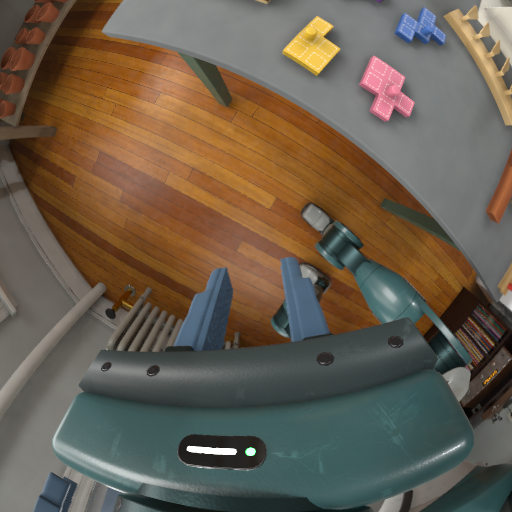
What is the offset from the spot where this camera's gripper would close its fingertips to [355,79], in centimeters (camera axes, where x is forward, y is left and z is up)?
(7.2, -13.4, 25.0)

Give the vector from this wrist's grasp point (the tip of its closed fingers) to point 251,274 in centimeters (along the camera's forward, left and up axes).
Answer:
(103.6, 2.3, -8.3)

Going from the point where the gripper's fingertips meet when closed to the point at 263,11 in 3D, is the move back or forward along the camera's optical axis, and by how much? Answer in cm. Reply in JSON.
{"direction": "forward", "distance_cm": 3.3}

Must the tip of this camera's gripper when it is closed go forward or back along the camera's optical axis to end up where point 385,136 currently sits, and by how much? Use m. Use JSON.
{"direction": "forward", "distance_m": 0.102}

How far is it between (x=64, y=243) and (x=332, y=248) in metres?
1.565

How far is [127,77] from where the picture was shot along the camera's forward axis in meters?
0.775

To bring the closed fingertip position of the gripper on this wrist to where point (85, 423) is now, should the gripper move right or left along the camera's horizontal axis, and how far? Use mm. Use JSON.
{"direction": "left", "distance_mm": 47}

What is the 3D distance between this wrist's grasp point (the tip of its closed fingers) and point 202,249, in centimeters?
102.4

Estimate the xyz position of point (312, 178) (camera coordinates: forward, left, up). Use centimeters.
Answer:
(98.7, -25.8, 35.4)

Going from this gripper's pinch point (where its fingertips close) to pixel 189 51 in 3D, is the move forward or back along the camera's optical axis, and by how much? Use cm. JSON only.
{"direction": "forward", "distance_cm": 6.3}

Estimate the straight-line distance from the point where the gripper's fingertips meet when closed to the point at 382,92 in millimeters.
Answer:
293

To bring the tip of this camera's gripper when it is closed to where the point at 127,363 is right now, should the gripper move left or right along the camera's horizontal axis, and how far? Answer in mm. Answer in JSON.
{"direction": "left", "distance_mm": 43}

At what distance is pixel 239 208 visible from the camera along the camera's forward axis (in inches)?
41.46

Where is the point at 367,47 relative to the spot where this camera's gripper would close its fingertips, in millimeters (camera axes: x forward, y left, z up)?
(47, -156, 305)

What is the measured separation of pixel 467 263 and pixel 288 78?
1.731 meters

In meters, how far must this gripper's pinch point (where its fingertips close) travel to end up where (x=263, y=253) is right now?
0.989

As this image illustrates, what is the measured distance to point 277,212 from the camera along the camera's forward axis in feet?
3.465

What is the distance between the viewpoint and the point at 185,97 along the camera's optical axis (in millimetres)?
841

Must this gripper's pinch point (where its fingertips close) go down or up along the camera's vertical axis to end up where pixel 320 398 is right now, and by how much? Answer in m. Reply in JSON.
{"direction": "down", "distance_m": 0.021}

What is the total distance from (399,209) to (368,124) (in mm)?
773
